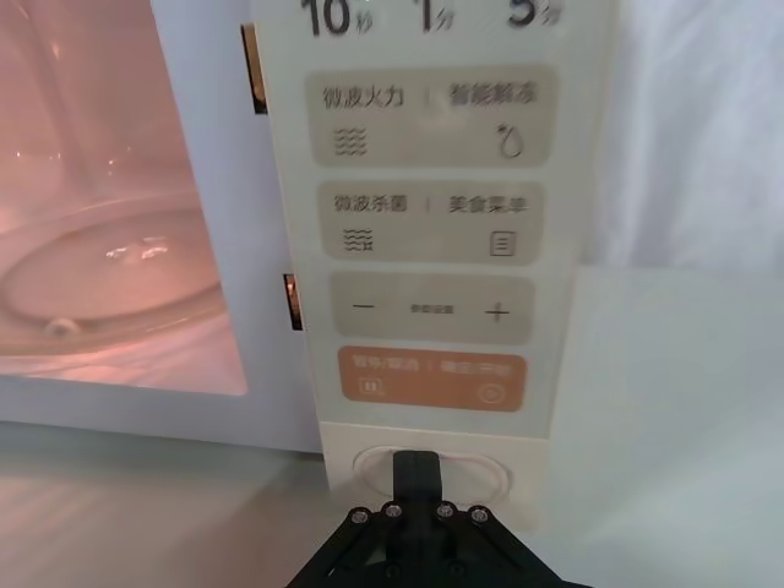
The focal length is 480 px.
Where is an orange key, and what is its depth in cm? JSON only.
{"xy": [431, 379], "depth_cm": 15.5}
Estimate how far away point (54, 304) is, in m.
0.283
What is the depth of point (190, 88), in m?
0.120
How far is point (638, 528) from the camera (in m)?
0.202
